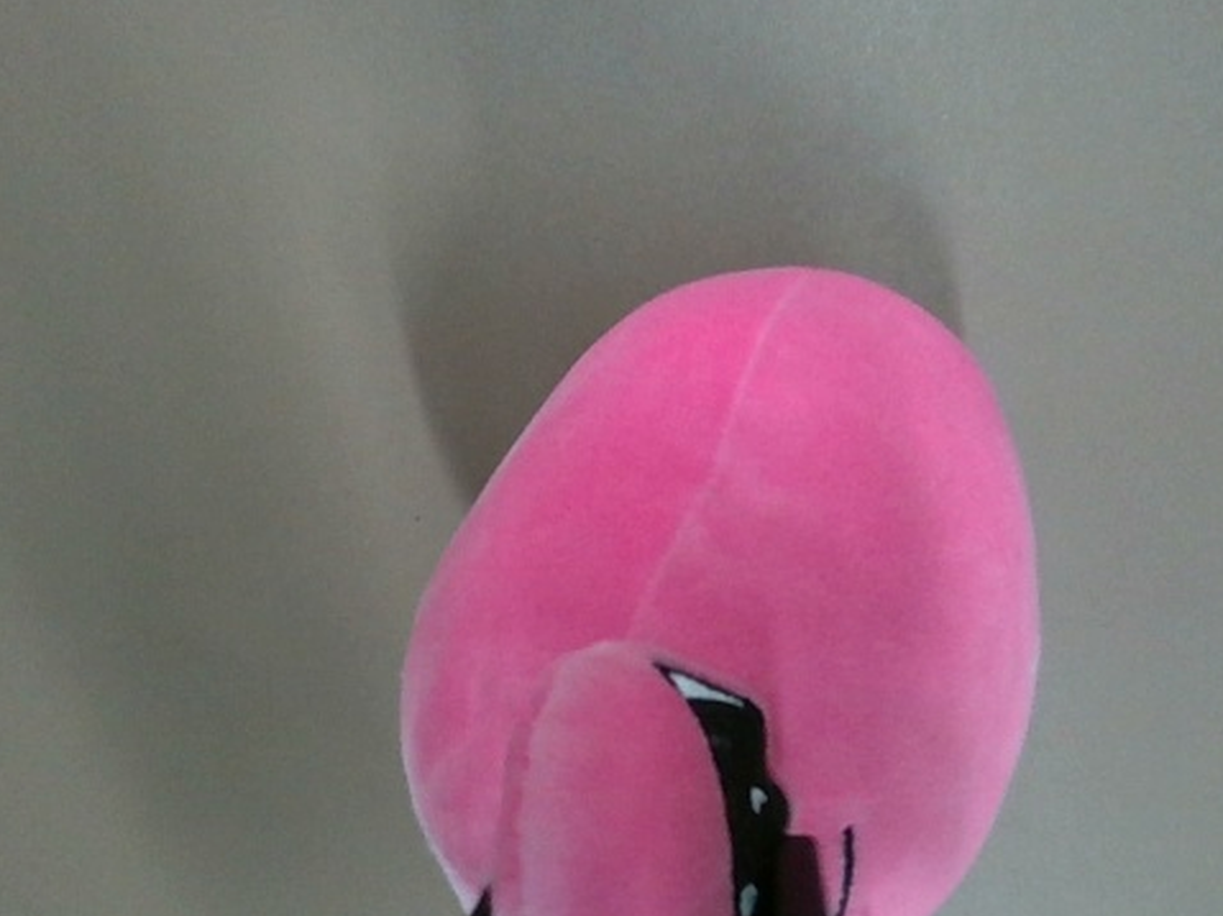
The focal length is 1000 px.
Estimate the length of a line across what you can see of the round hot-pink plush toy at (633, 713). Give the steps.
Physical size ~ 12.4 cm
Opposite edges: (402, 713), (1027, 713)
Size in the image = 1027 - 402 = 625 px
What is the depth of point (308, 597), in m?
0.315
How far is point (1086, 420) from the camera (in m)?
0.280
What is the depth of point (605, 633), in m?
0.180
